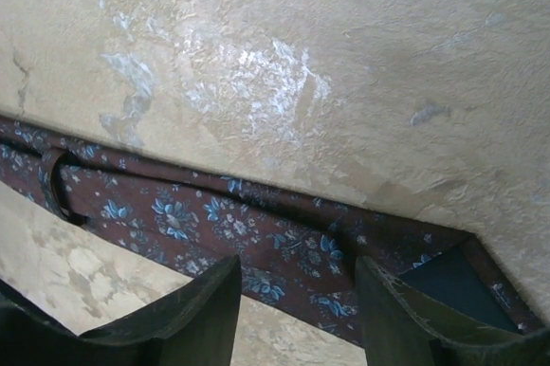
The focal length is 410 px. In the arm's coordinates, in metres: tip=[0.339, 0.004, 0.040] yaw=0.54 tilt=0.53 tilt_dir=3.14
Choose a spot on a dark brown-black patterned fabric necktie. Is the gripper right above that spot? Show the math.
Dark brown-black patterned fabric necktie: at (190, 217)
Where the gripper would land: (329, 218)
Gap right in the picture ≈ -0.072 m
Gap up in the picture ≈ -0.019 m
Picture right, in the arm's axes = (cos(yaw), sin(yaw)) = (cos(0.54), sin(0.54)) = (0.858, 0.514)
Picture up, in the arm's axes = (-sin(yaw), cos(yaw)) = (-0.514, 0.858)
Move = gap right * picture right + gap up * picture up = -0.072 * (0.858, 0.514) + (-0.019) * (-0.514, 0.858) = (-0.052, -0.053) m
Goal = tip + move = (0.339, 0.004) + (-0.052, -0.053) = (0.287, -0.049) m
Length of the move = sqrt((-0.052)^2 + (-0.053)^2) = 0.074 m
Lined up (within 0.02 m)? 0.074 >= 0.02, so no
